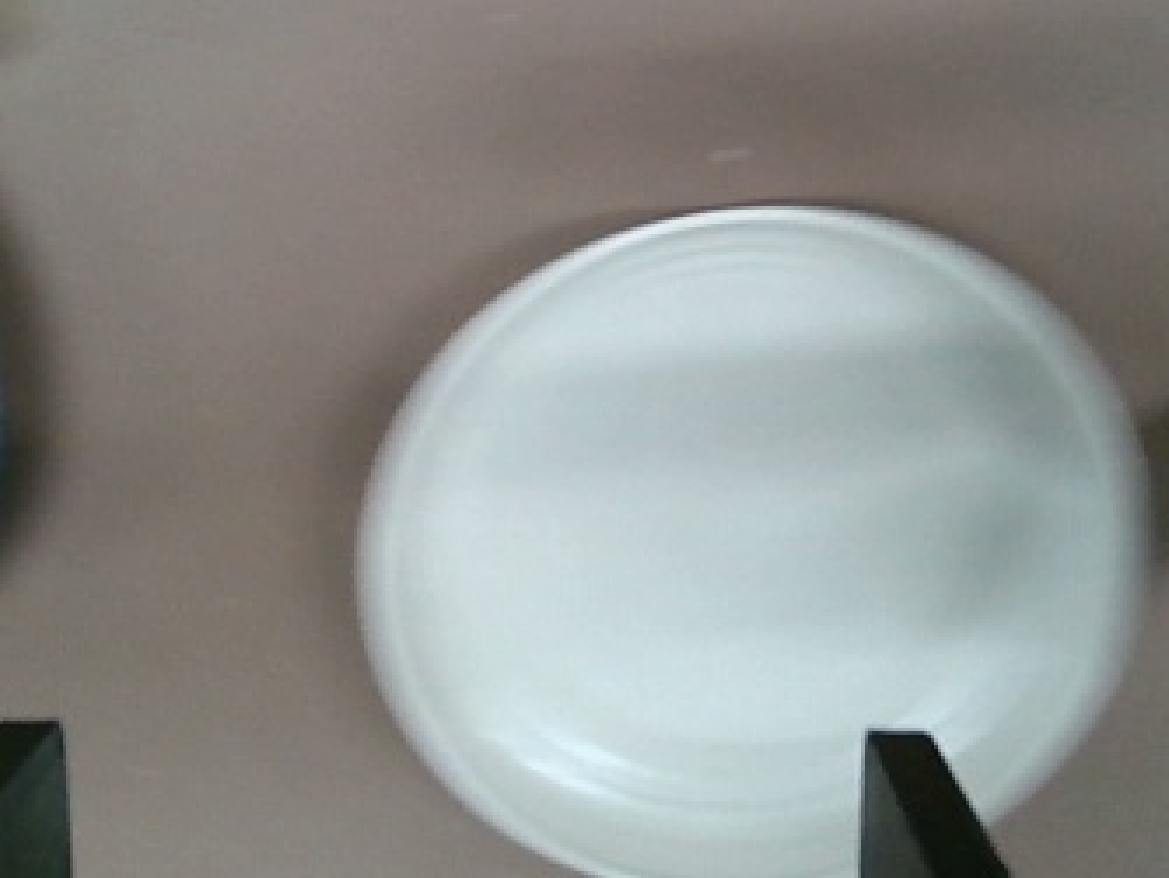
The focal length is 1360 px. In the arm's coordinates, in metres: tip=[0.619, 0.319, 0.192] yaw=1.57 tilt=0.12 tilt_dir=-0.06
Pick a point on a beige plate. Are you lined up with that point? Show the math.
Beige plate: at (754, 540)
Spot straight below the gripper: (522, 340)
Gap right in the image: about 0.060 m
Gap up in the image: about -0.060 m
Image right, in the arm's axes = (cos(yaw), sin(yaw)) = (cos(1.57), sin(1.57)) = (0.001, 1.000)
Image up, in the arm's axes = (-sin(yaw), cos(yaw)) = (-1.000, 0.001)
Move = gap right * image right + gap up * image up = 0.060 * (0.001, 1.000) + (-0.060) * (-1.000, 0.001) = (0.060, 0.060) m
Goal = tip + move = (0.619, 0.319) + (0.060, 0.060) = (0.679, 0.379) m
Distance to move = sqrt(0.060^2 + 0.060^2) = 0.085 m
Lined up (within 0.02 m)? 0.085 >= 0.02, so no
